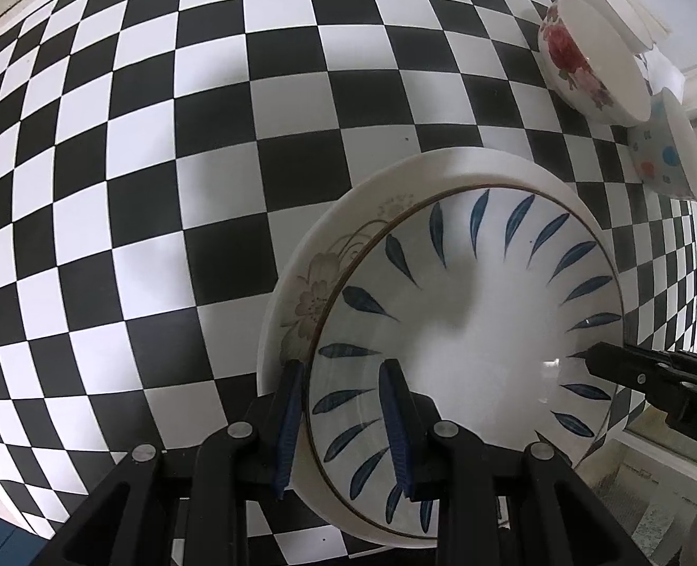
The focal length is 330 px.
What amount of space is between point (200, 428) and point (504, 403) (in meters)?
0.164

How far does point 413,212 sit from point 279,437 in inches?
3.63

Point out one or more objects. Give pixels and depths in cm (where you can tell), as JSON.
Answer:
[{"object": "rose-patterned bowl", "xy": [585, 63]}, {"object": "black-and-white checkered table", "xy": [127, 189], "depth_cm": 13.7}, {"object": "white flowered plate", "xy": [301, 289], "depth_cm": 11.3}]

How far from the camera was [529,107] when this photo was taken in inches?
7.09

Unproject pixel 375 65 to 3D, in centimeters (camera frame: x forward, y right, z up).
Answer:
(15.9, 1.7, 12.8)

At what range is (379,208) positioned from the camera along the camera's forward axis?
4.65 inches

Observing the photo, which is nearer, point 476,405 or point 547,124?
point 476,405

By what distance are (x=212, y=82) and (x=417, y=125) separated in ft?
0.388

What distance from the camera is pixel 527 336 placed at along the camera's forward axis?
150mm

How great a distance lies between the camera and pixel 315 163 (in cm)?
15.6

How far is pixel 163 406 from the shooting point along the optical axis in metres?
0.146

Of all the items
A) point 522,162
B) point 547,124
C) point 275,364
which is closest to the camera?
point 275,364

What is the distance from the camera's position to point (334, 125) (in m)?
0.156

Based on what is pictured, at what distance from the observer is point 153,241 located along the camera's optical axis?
0.142 metres

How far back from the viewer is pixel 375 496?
0.404 ft

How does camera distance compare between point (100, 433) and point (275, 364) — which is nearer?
point (275, 364)

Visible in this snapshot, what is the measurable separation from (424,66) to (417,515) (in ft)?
0.826

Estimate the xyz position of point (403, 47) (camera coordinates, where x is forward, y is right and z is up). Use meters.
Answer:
(0.161, 0.035, 0.147)
